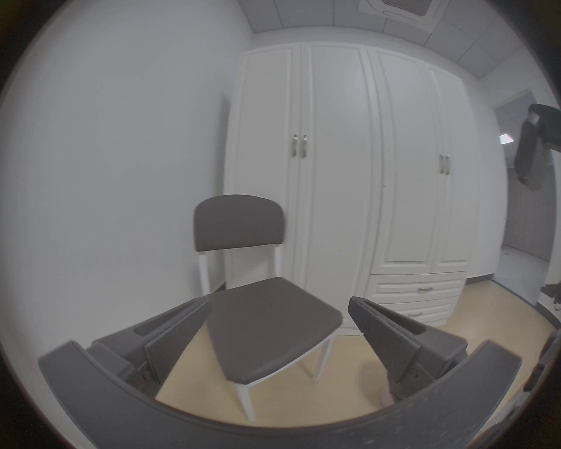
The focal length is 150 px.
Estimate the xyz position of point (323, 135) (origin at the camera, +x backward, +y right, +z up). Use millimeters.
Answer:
(-631, 204, 417)

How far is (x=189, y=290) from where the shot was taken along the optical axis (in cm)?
80.6

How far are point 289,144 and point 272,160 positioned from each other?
11.3cm

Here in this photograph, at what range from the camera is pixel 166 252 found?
64.9 centimetres

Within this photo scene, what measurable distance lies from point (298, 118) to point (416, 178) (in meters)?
0.652

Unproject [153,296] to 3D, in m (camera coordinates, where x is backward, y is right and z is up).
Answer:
(-0.556, -0.610, -0.346)

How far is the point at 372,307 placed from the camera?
0.224ft

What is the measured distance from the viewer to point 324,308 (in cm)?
46.6

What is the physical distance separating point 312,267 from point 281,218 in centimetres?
29.3

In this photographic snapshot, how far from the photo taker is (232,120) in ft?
2.296

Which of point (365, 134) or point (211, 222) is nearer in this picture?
point (211, 222)

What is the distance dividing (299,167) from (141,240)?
787 mm

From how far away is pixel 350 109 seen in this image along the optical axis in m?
0.580

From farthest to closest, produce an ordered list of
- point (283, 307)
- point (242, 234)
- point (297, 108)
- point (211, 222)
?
point (297, 108), point (242, 234), point (211, 222), point (283, 307)

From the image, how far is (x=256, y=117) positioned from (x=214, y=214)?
555 mm

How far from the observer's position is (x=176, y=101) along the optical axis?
52.9 cm

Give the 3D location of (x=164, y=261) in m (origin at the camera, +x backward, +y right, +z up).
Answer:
(-0.634, -0.579, -0.184)

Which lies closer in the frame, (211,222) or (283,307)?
(283,307)

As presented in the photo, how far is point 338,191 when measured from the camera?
659mm

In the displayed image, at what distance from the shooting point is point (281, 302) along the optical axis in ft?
1.644

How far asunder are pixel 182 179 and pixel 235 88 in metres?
0.607

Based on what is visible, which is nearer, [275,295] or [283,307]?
[283,307]

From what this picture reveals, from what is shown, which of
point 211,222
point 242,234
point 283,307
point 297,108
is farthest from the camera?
point 297,108
